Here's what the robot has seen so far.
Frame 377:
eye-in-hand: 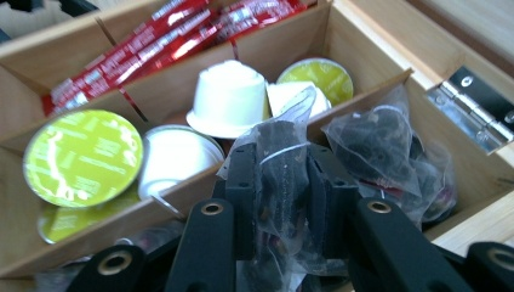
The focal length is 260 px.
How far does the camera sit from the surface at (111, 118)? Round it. approx. 6 inches
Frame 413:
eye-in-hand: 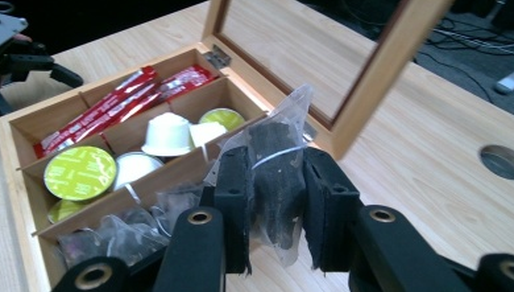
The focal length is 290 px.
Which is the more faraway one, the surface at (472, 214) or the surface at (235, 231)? the surface at (472, 214)
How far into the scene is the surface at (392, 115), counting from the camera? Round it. approx. 15 inches
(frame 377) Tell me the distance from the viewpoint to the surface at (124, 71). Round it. approx. 7 inches
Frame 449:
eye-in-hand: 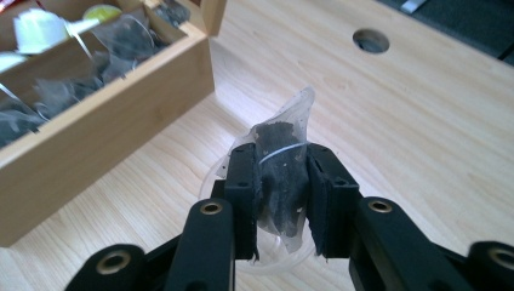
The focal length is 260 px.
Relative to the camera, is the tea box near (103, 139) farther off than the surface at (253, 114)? no
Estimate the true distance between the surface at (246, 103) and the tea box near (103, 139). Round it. approx. 6 inches
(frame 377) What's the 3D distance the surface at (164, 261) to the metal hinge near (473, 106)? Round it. approx. 6 inches
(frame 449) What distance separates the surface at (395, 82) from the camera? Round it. approx. 13 inches
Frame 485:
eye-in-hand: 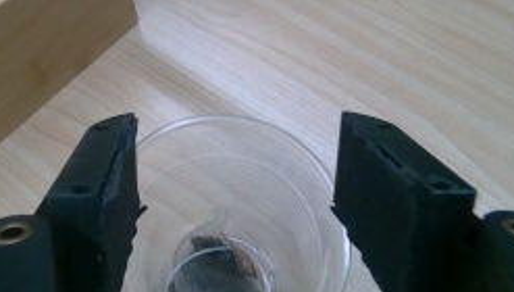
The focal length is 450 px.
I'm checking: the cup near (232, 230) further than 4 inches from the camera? yes
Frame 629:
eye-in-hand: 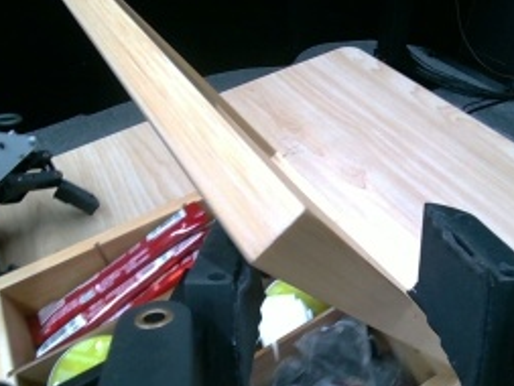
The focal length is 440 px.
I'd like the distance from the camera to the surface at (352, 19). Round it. approx. 62 inches
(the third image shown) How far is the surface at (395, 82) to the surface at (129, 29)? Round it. approx. 12 inches
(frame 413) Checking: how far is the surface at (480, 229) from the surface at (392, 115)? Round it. approx. 6 inches
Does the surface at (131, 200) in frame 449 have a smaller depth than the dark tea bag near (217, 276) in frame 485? no
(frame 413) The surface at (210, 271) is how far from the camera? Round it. approx. 2 inches
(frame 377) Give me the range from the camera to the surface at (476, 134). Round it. approx. 5 inches
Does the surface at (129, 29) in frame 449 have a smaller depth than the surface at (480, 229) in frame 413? yes
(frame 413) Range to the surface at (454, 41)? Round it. approx. 62 inches
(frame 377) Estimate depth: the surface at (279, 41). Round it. approx. 7 inches
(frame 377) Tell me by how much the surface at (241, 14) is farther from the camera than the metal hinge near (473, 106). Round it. approx. 3 inches
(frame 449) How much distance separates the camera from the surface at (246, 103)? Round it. approx. 11 inches
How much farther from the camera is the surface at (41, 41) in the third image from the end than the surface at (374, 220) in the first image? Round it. 7 inches
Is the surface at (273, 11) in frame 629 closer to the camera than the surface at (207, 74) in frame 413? no
